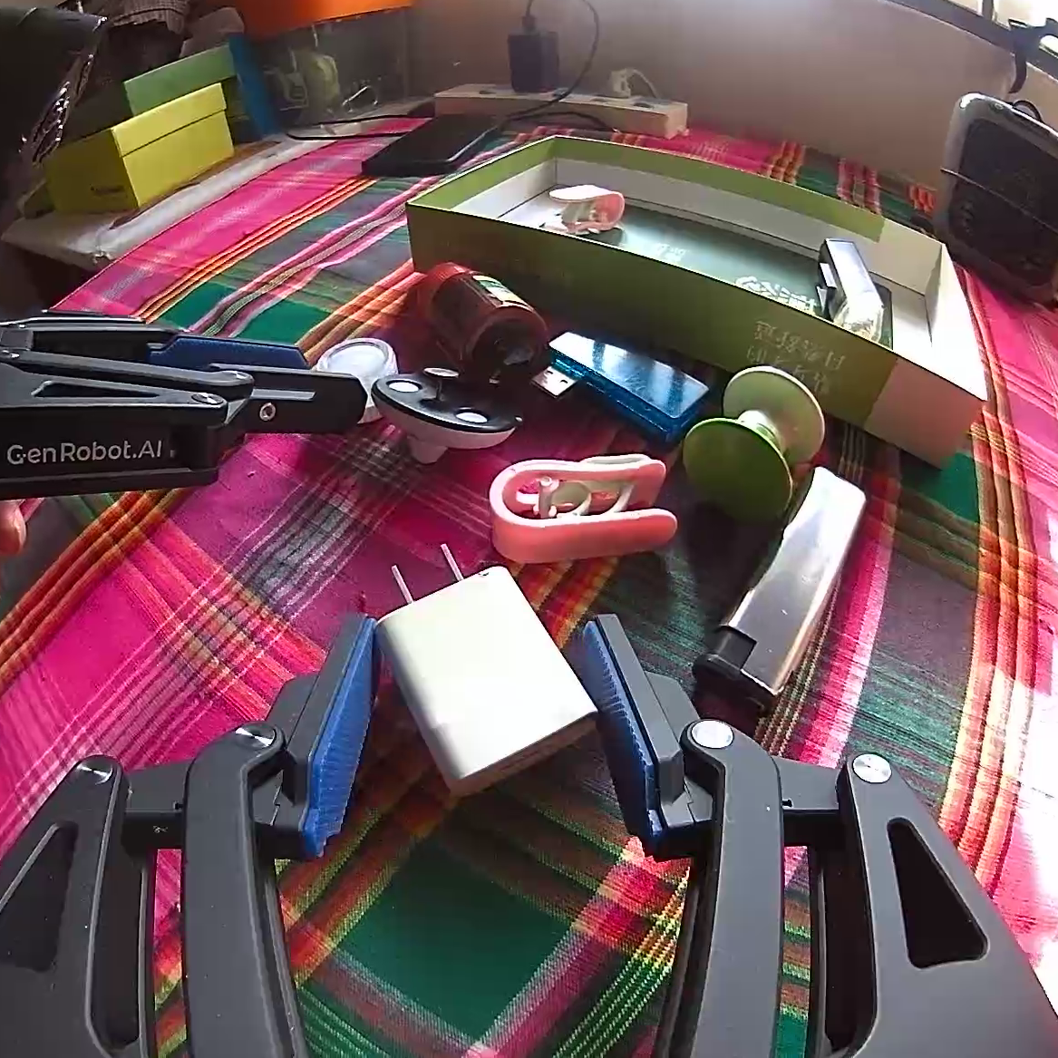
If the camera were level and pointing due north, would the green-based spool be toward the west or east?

east

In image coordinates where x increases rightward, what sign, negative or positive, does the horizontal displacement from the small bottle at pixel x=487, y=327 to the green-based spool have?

positive

